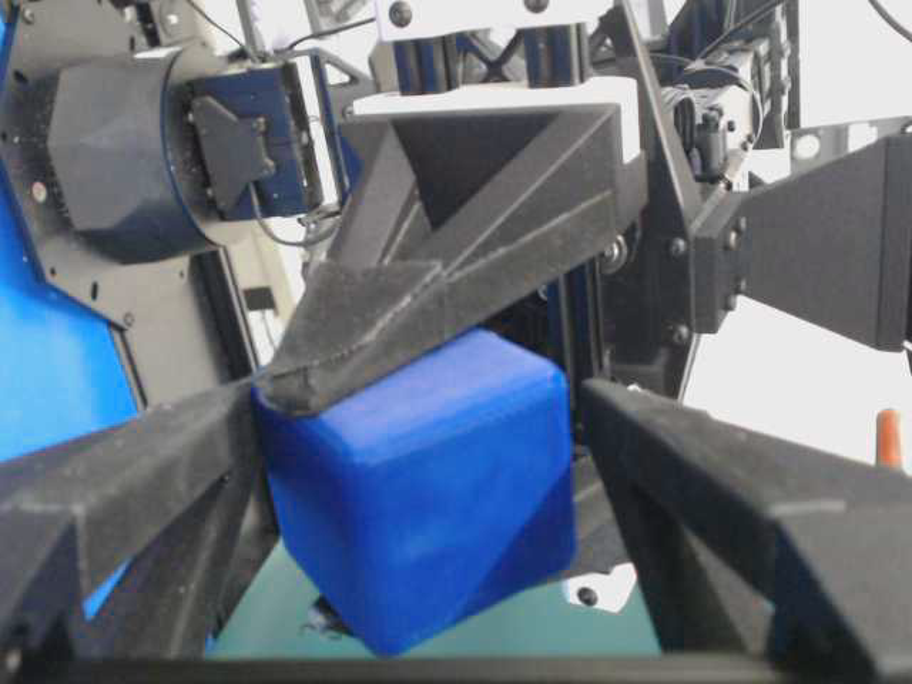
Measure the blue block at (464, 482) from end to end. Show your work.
Physical span ≈ 4.8 cm
Edge pixels: (286, 540), (571, 449)
Span in pixels = √((571 - 286)² + (540 - 449)²) = 299 px
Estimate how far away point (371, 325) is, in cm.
14.3
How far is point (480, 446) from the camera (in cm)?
13.4
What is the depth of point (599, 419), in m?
0.149
